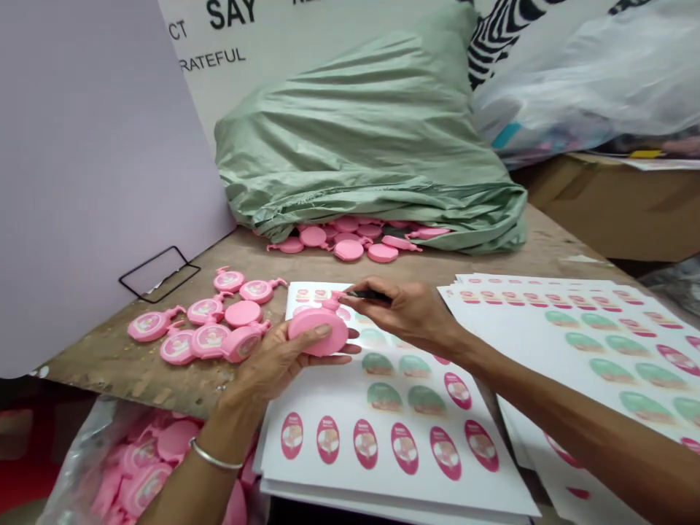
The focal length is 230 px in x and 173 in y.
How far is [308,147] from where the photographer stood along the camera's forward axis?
59.2cm

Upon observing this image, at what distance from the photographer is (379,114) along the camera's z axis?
59.9 centimetres

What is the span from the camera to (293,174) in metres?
0.549

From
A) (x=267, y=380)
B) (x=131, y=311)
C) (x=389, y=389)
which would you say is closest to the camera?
(x=267, y=380)

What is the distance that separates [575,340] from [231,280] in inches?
22.89

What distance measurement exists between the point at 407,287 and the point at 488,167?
65.7cm

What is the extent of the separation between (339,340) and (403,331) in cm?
7.1

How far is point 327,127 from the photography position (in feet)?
1.938

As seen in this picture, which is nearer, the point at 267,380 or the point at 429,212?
the point at 267,380

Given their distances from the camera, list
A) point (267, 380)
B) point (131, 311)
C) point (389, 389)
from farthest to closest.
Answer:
1. point (131, 311)
2. point (389, 389)
3. point (267, 380)

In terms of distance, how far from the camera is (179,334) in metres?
0.326

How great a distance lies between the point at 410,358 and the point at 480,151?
0.686 metres

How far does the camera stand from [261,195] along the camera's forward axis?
52.5cm

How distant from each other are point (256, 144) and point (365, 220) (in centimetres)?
40.5

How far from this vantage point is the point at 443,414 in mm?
304

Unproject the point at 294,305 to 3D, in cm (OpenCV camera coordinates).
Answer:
(-10.3, 10.6, 40.6)

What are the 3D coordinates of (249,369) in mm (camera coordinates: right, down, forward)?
(-99, 142, 207)

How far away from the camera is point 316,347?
0.818 ft

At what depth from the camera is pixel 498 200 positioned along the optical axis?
67.1 centimetres

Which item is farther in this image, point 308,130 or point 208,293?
point 308,130

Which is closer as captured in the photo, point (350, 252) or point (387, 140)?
point (350, 252)

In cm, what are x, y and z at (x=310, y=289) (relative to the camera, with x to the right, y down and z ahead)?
(-7.8, 7.0, 43.9)

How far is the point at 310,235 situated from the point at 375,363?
0.378 metres
